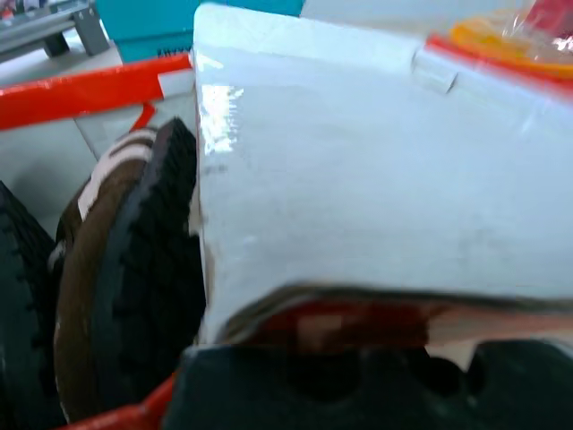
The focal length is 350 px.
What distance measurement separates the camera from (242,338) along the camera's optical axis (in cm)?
6.5

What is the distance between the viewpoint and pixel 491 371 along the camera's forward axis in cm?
5.3

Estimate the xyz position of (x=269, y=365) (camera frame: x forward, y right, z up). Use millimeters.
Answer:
(54, -2, -23)

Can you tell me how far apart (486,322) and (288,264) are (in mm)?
45

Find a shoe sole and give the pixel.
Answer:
[134, 270]

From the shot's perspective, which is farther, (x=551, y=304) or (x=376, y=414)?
(x=551, y=304)

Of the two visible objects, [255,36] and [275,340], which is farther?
[255,36]

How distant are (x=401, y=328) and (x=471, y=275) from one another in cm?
4.6

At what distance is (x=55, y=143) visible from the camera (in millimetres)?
199

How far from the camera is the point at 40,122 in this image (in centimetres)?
18.9

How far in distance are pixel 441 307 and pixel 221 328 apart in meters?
0.041

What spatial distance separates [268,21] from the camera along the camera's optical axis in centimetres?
20.4

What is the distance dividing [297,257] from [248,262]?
14 millimetres

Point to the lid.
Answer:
[376, 179]

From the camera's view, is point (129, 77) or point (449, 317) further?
point (129, 77)

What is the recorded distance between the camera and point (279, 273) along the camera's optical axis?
0.284ft

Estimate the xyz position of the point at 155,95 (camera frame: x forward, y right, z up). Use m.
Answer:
(0.198, -0.071, 0.066)

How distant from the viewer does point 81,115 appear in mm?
194

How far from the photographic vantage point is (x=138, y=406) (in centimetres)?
6.6
